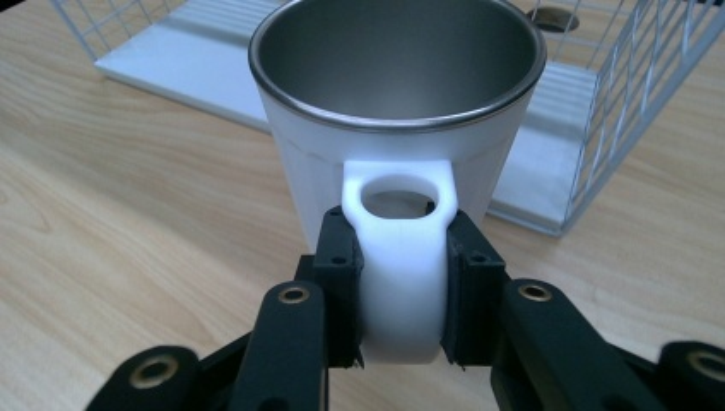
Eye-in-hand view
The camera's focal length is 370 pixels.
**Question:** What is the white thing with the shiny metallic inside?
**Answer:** It is a mug with a handle.

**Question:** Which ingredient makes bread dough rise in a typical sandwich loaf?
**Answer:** Yeast

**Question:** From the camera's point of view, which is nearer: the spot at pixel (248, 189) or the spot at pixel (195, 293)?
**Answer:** The spot at pixel (195, 293).

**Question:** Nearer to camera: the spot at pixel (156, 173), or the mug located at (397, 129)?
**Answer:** The mug located at (397, 129).

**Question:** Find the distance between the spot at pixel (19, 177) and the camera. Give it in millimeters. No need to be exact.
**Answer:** 263 mm.

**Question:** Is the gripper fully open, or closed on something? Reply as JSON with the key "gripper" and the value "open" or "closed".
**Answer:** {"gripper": "closed"}

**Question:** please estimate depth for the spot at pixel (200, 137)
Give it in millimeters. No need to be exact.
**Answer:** 280 mm.

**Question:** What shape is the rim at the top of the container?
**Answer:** Round, like a circle

